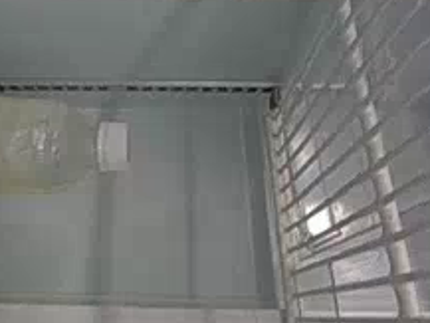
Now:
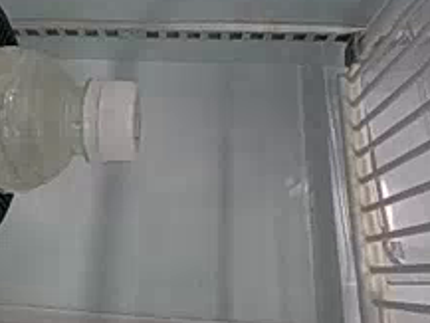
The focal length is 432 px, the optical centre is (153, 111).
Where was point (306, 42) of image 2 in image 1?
[242, 93]
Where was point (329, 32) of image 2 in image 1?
[258, 86]
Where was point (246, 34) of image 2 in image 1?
[200, 88]
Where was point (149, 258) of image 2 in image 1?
[134, 253]
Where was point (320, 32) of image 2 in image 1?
[251, 86]
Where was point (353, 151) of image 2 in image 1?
[276, 169]
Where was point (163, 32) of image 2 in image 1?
[140, 87]
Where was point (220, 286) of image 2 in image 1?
[187, 270]
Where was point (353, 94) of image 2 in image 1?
[275, 129]
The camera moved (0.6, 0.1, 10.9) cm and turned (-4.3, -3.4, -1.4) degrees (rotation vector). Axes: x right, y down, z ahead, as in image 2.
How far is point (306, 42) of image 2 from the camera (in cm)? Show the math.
Same point in image 1: (242, 93)
Lens distortion: small
With the camera's turn undone = (242, 93) rotated by (4.3, 3.4, 1.4) degrees = (271, 62)
Parallax in x = 271 - 306 = -35 px
Pixels from centre = 271 - 153 = 118 px
Depth = (focal length × move right - pixels from centre × move ahead) / parallax = (432 × 0.6 - 118 × 10.9) / (-35) = (259.2 - 1286.2) / (-35) = -1027 / (-35) = 29.3 cm
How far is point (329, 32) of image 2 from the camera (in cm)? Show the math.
Same point in image 1: (258, 86)
Lens distortion: small
With the camera's turn undone = (258, 86) rotated by (4.3, 3.4, 1.4) degrees = (287, 56)
Parallax in x = 287 - 329 = -42 px
Pixels from centre = 287 - 153 = 134 px
Depth = (focal length × move right - pixels from centre × move ahead) / parallax = (432 × 0.6 - 134 × 10.9) / (-42) = (259.2 - 1460.6) / (-42) = -1201.4 / (-42) = 28.6 cm
